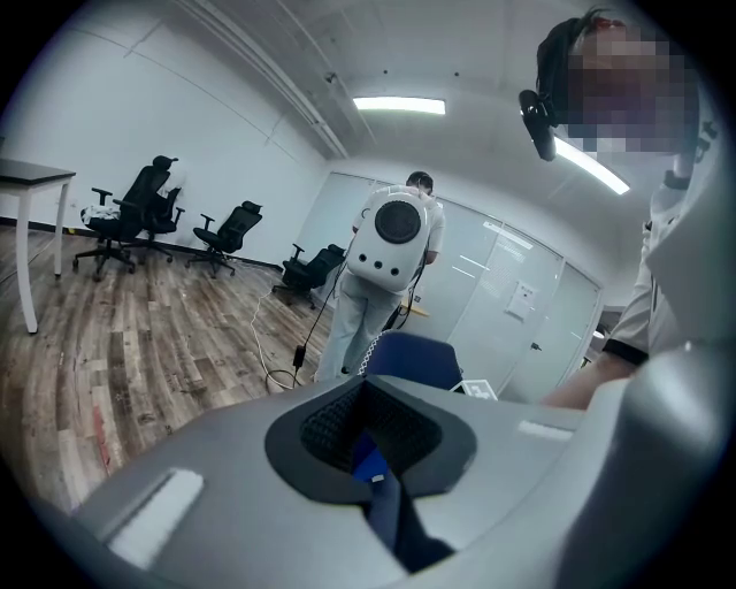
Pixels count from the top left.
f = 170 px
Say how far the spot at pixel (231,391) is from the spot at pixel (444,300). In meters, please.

2.521 m

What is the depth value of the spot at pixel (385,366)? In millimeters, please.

304 mm

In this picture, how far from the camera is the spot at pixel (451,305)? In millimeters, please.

2308 mm

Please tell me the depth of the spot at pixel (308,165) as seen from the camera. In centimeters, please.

293.7 cm

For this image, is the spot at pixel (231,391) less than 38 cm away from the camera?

no

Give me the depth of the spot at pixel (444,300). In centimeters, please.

234.8 cm

